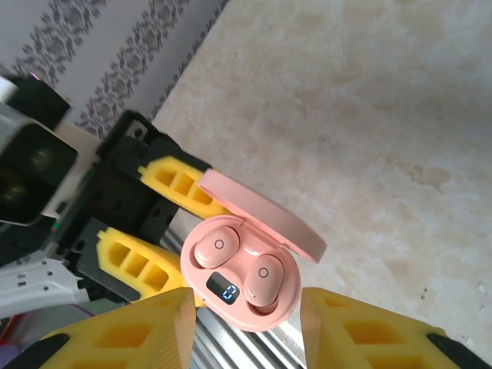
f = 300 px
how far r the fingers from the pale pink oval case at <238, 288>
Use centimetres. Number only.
3.7
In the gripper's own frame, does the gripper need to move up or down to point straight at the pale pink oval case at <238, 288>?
down
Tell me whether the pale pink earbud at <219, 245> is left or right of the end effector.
left
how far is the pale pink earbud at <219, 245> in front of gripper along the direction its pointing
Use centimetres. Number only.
4.1
